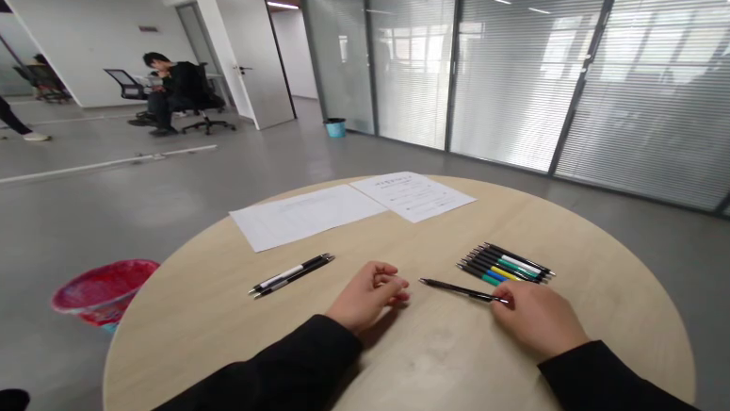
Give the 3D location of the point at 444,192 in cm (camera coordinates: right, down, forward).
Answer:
(21.8, -4.8, 79.4)

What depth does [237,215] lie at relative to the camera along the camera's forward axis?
76.1cm

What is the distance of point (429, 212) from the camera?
0.700m

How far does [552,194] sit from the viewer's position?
7.395ft

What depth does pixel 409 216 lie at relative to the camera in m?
0.690

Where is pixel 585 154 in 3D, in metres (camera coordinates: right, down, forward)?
(2.248, -0.690, 2.700)

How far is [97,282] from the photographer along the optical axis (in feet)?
4.521

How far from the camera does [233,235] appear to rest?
67.9 centimetres

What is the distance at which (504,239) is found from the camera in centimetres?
59.2

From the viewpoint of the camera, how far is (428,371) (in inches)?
14.16

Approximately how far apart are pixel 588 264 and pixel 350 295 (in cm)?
42.9

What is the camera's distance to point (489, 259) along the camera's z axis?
20.68 inches

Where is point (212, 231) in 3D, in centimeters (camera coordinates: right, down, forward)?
(-30.5, 6.8, 69.4)
